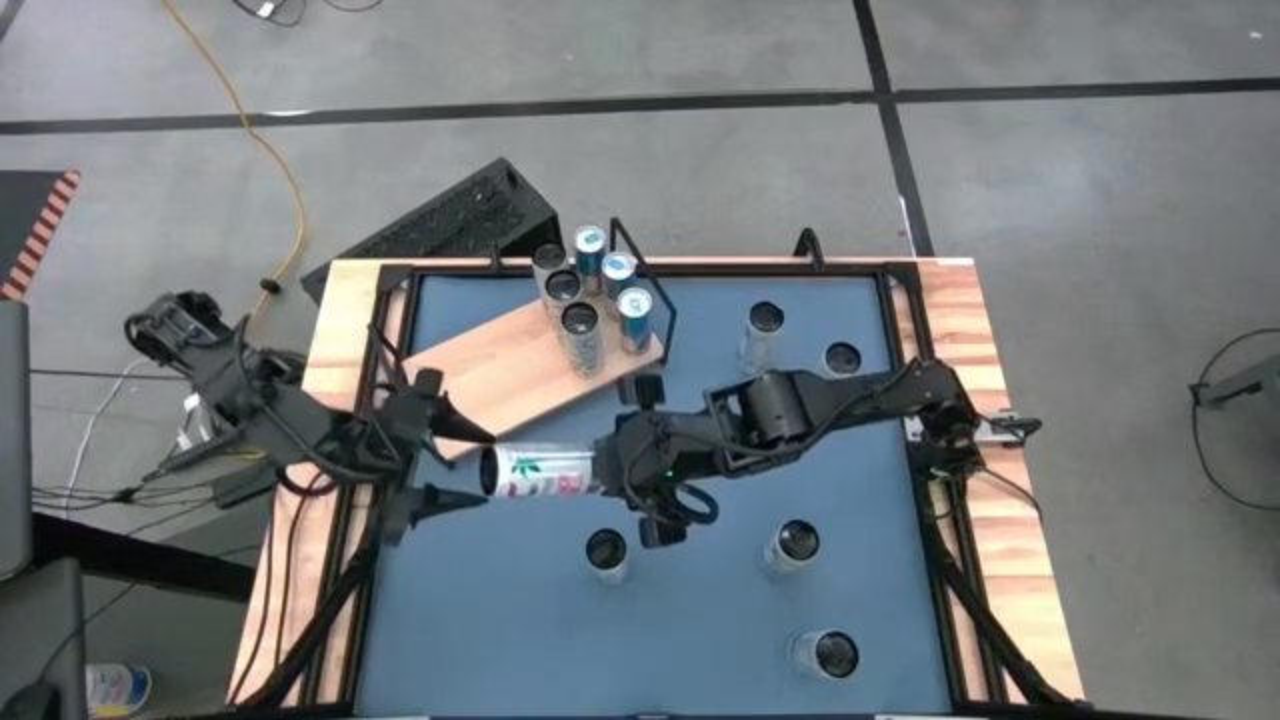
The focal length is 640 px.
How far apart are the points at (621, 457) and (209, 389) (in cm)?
38.4
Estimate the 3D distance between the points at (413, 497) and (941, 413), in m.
0.52
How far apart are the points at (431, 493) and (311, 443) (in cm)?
12.6
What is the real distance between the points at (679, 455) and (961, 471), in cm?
57.5
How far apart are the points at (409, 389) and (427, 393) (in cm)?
6.0
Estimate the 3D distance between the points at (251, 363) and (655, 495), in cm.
41.0
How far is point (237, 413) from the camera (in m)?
0.58
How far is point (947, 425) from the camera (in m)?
0.65
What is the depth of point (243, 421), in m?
0.57
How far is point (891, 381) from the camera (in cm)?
59.9
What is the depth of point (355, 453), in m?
0.61
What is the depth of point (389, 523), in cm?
57.4
